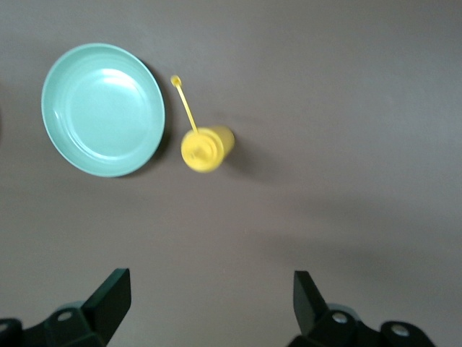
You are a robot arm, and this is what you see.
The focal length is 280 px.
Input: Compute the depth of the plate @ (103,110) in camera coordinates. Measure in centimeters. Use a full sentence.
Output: The camera is separated from the plate by 44.6 centimeters.
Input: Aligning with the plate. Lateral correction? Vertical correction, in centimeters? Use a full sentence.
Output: To line the gripper up with the plate, it should move 19.4 centimeters to the left and 13.0 centimeters up.
